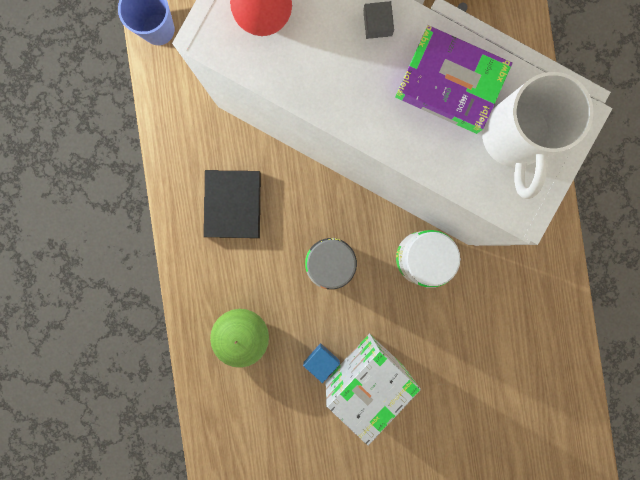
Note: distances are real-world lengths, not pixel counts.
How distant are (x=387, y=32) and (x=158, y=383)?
120.9cm

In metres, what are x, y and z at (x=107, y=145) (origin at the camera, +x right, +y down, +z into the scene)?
(-0.523, -0.233, 1.637)

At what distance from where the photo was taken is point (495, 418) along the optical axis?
94.5 centimetres

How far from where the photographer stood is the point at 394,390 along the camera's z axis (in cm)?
78.5

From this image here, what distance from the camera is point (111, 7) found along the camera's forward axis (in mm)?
1641

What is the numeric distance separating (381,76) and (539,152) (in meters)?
0.185

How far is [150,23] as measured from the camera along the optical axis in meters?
0.948

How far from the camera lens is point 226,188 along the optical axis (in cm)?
92.6

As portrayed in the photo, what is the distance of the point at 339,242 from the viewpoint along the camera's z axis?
80.2 cm

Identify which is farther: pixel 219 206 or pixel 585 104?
pixel 219 206

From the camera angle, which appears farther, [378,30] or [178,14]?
[178,14]

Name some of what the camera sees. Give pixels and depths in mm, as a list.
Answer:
- box [369,389]: 785 mm
- cube [321,363]: 910 mm

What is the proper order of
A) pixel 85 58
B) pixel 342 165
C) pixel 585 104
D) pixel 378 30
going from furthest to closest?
pixel 85 58 > pixel 342 165 > pixel 378 30 > pixel 585 104

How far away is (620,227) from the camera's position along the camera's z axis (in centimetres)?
163.5

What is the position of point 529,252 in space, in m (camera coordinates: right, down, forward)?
(0.299, 0.018, 0.948)

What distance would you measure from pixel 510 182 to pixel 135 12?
56.6 cm

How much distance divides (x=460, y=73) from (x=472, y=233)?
0.765 feet

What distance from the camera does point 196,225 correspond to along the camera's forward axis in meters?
0.948
